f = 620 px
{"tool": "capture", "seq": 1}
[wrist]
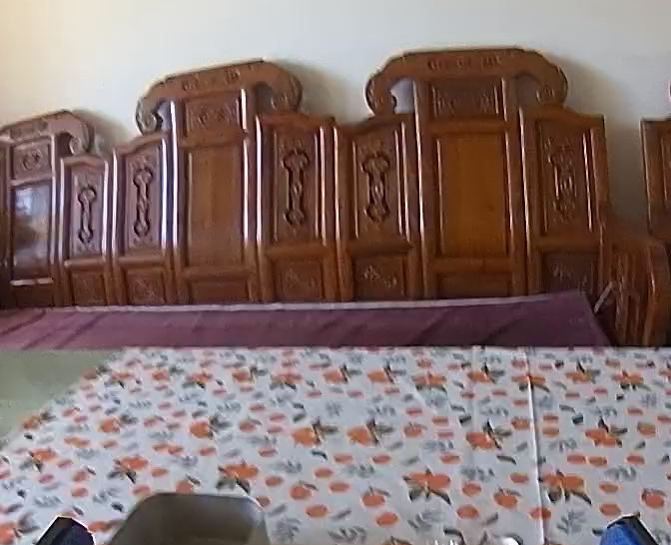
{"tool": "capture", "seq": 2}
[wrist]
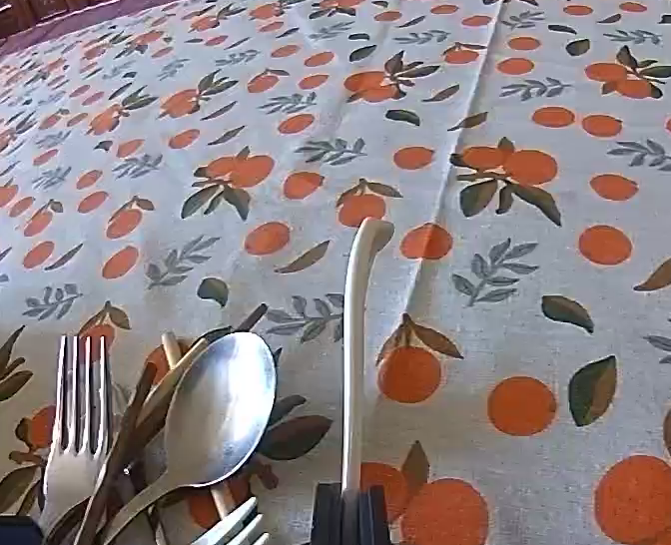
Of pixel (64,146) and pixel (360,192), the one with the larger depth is pixel (64,146).
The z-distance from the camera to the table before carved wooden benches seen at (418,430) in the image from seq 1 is 70.0cm.
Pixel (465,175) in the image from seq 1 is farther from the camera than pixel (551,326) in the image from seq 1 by 26.3cm.
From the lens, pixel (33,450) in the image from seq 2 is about 21.2cm away.
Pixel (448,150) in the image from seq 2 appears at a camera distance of 28.2cm.
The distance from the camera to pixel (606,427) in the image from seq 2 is 16.3cm.
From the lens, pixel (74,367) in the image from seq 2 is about 20.6cm away.
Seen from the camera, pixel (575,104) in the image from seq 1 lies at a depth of 149.8cm.
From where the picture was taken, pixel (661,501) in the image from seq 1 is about 50.5cm away.
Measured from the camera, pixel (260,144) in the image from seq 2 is 33.0cm away.
